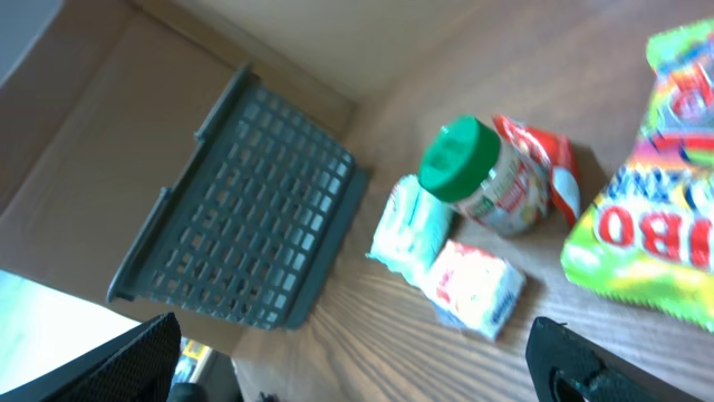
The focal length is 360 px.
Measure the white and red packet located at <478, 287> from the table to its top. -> 30 mm
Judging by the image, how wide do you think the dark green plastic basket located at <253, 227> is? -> 267 mm
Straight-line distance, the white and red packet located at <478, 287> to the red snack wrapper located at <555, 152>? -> 115 mm
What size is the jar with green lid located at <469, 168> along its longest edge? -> 99 mm
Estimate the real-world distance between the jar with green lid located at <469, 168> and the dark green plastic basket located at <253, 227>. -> 392 mm
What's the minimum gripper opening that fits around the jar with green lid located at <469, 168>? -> 61 mm
